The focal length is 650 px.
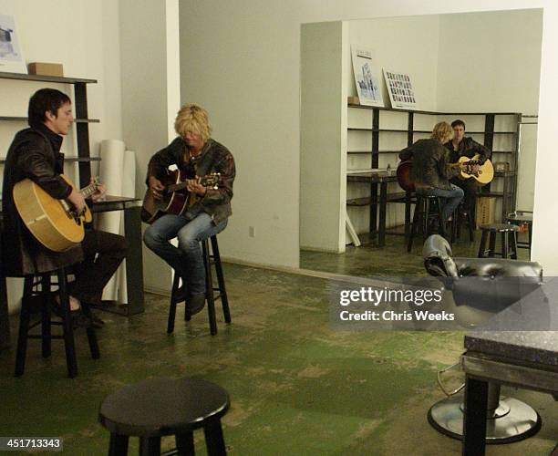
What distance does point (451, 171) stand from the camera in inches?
220

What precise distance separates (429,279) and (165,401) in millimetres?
3194

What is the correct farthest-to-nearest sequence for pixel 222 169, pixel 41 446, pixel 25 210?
pixel 222 169, pixel 25 210, pixel 41 446

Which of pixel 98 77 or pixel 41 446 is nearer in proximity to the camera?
pixel 41 446

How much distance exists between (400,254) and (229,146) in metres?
2.14

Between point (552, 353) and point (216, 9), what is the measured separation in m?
5.95

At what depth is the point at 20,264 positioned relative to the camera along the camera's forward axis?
11.5 ft

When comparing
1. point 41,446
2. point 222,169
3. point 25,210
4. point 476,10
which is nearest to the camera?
point 41,446

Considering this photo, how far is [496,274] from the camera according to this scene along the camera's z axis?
3.64 m

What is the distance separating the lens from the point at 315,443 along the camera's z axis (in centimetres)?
293

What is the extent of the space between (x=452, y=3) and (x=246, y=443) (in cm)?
399

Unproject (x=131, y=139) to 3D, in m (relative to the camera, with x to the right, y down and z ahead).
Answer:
(-1.27, -0.76, 5.57)

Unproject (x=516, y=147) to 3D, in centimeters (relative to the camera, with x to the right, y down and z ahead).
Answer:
(191, -65, 521)

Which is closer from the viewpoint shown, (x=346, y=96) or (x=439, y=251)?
(x=439, y=251)

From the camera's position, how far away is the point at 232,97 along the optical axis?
22.1 ft

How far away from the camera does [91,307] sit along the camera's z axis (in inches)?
194

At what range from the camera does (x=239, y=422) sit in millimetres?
3137

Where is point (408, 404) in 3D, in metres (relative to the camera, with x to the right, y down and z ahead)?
(0.67, 0.91, 3.35)

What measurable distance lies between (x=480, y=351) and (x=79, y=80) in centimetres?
414

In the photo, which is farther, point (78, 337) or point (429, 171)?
point (429, 171)

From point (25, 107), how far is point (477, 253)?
3759 millimetres

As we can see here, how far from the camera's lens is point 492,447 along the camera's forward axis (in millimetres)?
2920

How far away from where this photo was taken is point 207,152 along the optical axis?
14.2 feet
